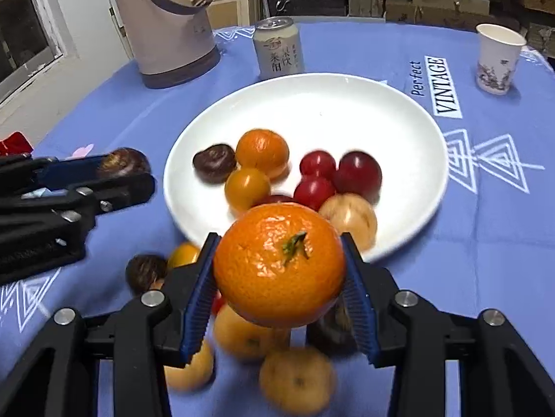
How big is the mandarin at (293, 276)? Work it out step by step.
Actual span ≈ 4.4 cm
Edges: (231, 225), (329, 306)
Span in pixels = √((329 - 231)² + (306 - 225)²) = 127 px
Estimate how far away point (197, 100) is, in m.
0.434
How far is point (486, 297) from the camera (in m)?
0.165
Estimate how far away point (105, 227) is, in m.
0.277
